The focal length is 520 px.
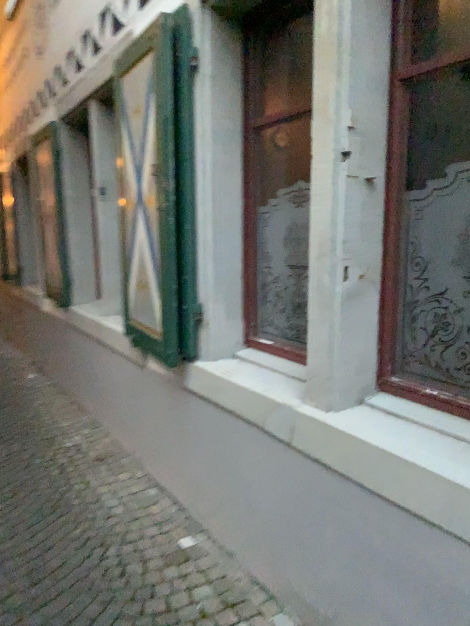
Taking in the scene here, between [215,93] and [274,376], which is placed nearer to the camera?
[274,376]

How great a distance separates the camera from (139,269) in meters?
2.53

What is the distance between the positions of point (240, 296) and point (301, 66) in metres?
1.07

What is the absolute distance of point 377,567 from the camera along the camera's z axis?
145 centimetres

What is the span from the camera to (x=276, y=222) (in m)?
2.17

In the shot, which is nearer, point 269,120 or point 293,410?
point 293,410

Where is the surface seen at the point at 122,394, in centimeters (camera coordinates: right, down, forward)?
(-69, 54, 321)

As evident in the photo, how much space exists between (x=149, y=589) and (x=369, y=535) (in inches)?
40.5

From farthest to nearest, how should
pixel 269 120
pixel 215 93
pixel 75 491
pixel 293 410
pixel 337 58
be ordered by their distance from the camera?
pixel 75 491 → pixel 269 120 → pixel 215 93 → pixel 293 410 → pixel 337 58

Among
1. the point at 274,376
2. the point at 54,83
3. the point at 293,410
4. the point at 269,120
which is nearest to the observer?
the point at 293,410

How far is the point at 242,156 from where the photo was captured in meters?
2.33

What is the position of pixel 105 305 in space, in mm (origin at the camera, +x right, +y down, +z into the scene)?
(-966, -3, 3895)

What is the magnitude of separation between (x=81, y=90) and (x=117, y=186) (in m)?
1.07

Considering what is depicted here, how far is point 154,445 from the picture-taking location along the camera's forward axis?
2.81m

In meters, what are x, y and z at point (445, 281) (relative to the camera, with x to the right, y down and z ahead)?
(0.62, -0.07, 1.53)

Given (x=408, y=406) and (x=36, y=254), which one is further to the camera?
(x=36, y=254)

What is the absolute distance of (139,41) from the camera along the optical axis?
2.34 m

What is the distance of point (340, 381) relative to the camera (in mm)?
1644

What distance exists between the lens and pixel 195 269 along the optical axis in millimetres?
2283

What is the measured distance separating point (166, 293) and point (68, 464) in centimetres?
156

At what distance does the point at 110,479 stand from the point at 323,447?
180 cm

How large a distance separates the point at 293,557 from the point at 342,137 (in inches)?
54.9

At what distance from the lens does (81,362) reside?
4.02 m
